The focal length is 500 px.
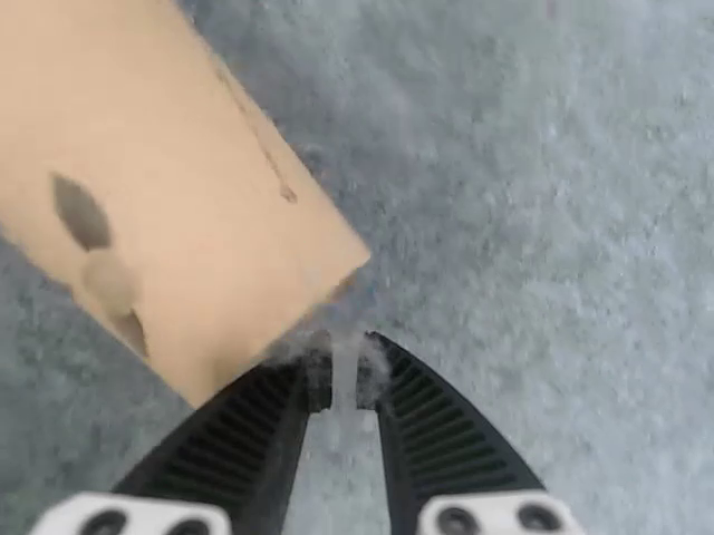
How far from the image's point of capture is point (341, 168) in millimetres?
190

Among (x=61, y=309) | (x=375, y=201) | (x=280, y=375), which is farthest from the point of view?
(x=375, y=201)

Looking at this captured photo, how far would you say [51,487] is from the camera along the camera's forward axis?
0.563ft

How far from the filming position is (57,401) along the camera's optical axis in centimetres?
16.7

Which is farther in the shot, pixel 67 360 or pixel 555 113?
pixel 555 113

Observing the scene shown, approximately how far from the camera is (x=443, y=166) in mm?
206

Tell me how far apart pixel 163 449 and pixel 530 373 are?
0.641 feet

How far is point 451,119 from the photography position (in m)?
0.204

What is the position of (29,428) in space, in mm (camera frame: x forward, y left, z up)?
(165, 111, -53)

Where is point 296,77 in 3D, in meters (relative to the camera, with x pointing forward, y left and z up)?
(0.177, 0.025, 0.067)

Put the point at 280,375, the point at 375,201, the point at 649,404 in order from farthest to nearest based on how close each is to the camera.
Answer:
1. the point at 649,404
2. the point at 375,201
3. the point at 280,375

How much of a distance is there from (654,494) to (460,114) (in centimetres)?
25.8

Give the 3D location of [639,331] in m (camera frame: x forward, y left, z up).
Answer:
(0.268, -0.145, -0.034)

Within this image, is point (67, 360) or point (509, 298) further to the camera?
point (509, 298)

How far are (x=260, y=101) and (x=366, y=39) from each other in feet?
0.152

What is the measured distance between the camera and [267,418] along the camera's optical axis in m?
0.101

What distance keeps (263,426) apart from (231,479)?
0.014 metres

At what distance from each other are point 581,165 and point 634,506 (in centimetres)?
20.6

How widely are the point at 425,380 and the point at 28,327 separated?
128 mm

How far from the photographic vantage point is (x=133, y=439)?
0.584 ft

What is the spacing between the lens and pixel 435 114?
201mm

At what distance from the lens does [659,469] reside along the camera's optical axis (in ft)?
0.981

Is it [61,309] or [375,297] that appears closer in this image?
[61,309]
